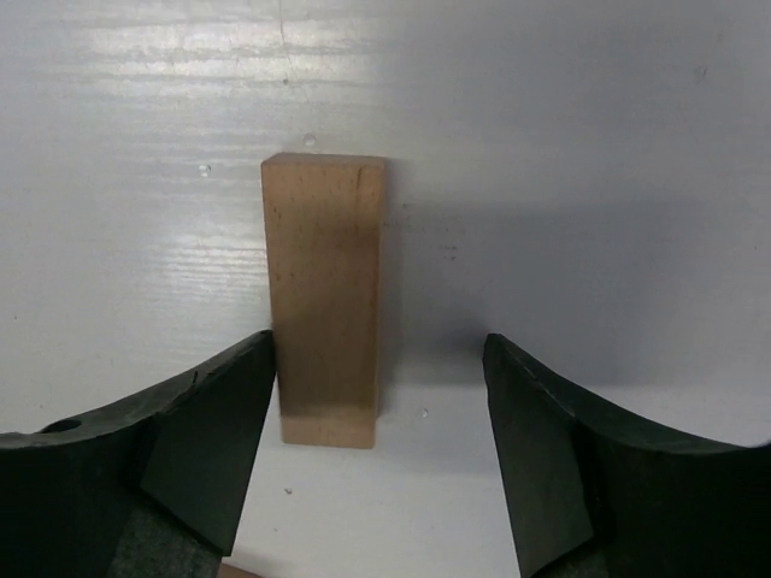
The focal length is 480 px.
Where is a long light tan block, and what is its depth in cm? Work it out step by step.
Pixel: (323, 301)
Opposite edges: (270, 298), (378, 303)
Apparent span = sqrt((378 - 270)**2 + (303 - 298)**2) = 108 px
True span ~ 3.0 cm
Depth = focal length * true span / apparent span = 480 * 3.0 / 108 = 13.3 cm
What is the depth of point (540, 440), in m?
0.094
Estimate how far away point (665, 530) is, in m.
0.055
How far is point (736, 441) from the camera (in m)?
0.161
